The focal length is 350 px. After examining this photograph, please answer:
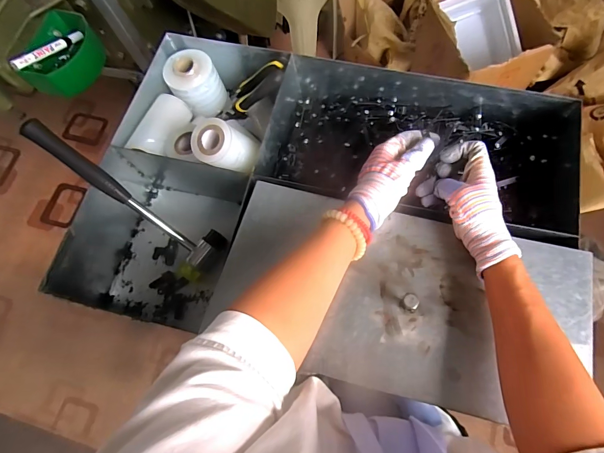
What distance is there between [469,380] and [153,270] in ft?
1.51

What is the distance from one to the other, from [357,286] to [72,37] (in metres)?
0.69

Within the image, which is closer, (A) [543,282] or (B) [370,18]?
(A) [543,282]

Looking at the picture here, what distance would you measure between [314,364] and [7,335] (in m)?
1.57

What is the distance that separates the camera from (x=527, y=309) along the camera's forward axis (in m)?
0.30

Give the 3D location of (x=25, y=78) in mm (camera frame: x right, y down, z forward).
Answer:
(-460, -249, 639)

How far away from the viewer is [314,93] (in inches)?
23.71

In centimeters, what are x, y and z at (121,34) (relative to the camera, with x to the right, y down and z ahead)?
(-34.6, -37.4, 72.4)

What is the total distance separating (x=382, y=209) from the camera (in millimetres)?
378

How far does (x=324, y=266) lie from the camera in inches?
12.86

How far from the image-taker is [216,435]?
201 mm

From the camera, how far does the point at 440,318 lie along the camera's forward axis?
374 millimetres

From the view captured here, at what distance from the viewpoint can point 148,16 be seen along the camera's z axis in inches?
31.20

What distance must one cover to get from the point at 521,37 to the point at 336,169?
0.93 meters

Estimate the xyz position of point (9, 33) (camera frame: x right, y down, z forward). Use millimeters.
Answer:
(-462, -307, 609)

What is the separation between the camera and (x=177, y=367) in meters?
0.24

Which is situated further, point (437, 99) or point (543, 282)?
point (437, 99)

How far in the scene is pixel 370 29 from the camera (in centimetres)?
128.6

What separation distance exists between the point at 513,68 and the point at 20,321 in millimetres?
1914

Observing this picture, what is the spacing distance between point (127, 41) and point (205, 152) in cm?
45.9

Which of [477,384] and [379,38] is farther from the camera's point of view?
[379,38]

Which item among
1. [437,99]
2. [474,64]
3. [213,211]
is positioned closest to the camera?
[437,99]

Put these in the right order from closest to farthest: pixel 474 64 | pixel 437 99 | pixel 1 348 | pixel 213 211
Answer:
pixel 437 99
pixel 213 211
pixel 474 64
pixel 1 348
